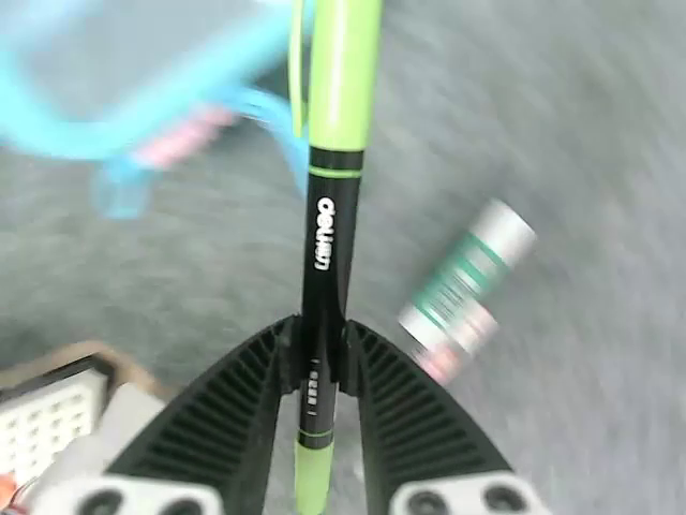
Give the 3D distance separating the glue stick seen at (501, 236) and the green pen seen at (346, 24). Use cm. -> 18.3
For my lab report, what is the width of the glue stick seen at (501, 236), in cm? -> 2.9
distance camera the green pen seen at (346, 24)
Use cm. -> 9.6
How long do you think the glue stick seen at (501, 236) is, in cm? -> 8.6
